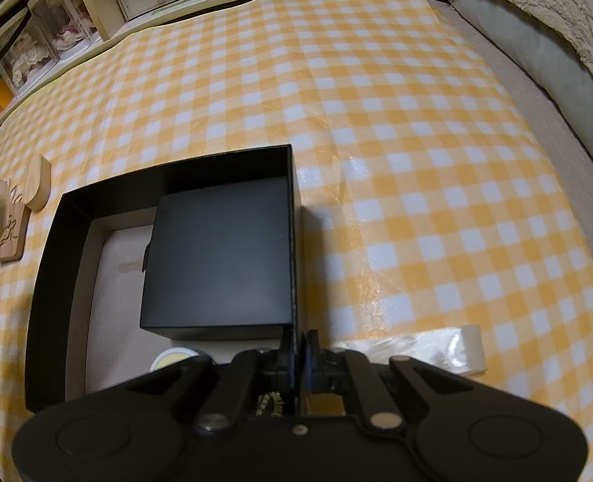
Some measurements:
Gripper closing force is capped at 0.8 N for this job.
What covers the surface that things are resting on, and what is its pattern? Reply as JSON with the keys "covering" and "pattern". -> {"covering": "tablecloth", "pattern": "yellow and white checks"}
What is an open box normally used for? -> It is normally used for holding and storing things.
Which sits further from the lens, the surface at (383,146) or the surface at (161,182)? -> The surface at (383,146).
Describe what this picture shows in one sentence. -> A black gripper reaches over the edge of an open black box that has a smaller black box inside it, on a yellow and white checked cloth.
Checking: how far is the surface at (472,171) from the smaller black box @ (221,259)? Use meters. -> 0.227 m.
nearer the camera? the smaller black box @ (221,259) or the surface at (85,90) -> The smaller black box @ (221,259).
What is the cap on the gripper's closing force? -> 0.8 N
